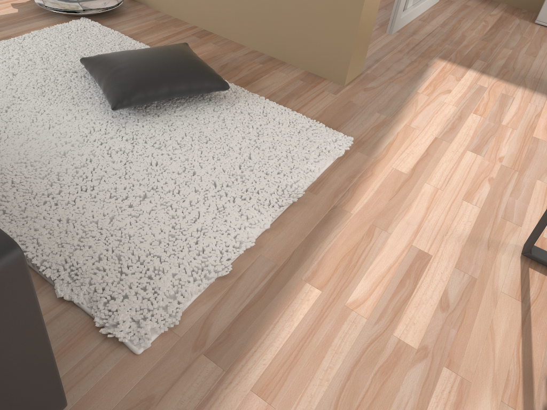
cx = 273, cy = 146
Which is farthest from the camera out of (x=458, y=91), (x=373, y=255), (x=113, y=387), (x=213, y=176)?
(x=458, y=91)

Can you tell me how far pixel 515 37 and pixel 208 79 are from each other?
2.83 meters

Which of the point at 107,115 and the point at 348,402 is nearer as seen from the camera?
the point at 348,402

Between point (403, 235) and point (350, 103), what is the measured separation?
100 cm

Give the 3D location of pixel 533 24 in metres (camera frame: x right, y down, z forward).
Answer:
(2.33, -1.10, 4.20)

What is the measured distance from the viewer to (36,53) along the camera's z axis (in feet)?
8.60

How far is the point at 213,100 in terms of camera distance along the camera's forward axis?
8.00 feet

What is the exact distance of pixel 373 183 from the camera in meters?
2.10

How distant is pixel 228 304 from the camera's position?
1514mm

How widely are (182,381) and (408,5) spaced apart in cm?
325

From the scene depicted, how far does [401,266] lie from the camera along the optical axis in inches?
68.0

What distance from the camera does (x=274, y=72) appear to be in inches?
112

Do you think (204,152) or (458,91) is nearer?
(204,152)

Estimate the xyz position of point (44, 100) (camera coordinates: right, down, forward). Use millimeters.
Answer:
(-1099, -225, 2257)

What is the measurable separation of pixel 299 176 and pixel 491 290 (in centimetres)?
84

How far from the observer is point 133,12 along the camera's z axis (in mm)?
3335

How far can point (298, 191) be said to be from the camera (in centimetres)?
196

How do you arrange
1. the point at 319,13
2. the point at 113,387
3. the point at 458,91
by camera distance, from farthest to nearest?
the point at 458,91 > the point at 319,13 > the point at 113,387

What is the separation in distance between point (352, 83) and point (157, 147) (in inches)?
52.4

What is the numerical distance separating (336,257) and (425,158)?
2.80ft

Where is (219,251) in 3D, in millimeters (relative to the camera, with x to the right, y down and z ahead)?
(-190, 365, 1643)

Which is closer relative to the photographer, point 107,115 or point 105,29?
point 107,115

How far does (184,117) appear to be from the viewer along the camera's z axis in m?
2.28
